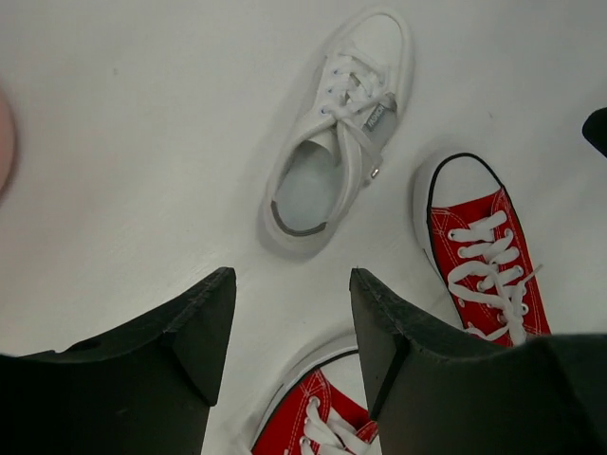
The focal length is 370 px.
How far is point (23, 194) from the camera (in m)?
0.336
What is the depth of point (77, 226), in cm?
33.8
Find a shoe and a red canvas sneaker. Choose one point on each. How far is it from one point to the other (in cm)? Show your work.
Shoe: pixel (469, 231), depth ≈ 30.5 cm
Red canvas sneaker: pixel (317, 416), depth ≈ 29.6 cm
Offset across the image ≈ 19.4 cm
Depth offset = 30.5 - 29.6 = 0.9 cm
Straight-line distance = sqrt(offset across the image^2 + depth offset^2) = sqrt(19.4^2 + 0.9^2) = 19.4 cm
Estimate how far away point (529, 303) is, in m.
0.295
